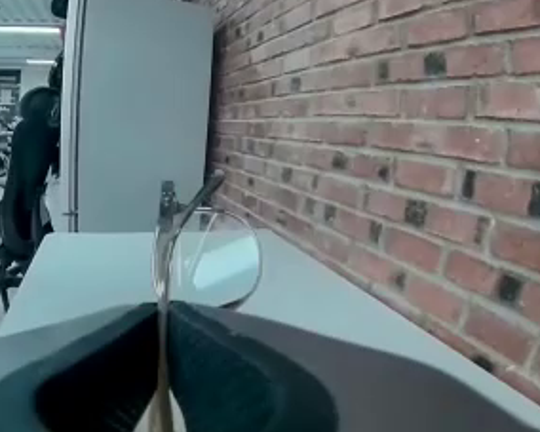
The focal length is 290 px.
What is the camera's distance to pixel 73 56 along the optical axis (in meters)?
0.682

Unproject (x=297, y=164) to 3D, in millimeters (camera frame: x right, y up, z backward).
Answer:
(71, 125, -731)

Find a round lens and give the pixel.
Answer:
(212, 261)

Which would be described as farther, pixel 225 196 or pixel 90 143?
pixel 225 196

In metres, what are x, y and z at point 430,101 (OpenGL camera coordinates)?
(0.265, 0.167, -0.441)

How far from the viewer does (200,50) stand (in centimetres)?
91.6

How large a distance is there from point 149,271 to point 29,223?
927 mm

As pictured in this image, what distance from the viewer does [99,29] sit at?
0.699 metres

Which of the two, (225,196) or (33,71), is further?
(33,71)

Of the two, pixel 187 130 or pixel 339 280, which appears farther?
pixel 187 130

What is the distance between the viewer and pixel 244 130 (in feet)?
3.069

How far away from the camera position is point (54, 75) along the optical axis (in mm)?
1013

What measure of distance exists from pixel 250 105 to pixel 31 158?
0.938 meters

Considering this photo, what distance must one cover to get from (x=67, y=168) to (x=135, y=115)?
1.006 feet

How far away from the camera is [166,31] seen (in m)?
0.826

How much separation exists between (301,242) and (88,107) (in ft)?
2.557

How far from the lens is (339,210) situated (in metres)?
0.632

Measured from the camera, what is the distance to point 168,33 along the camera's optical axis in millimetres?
831
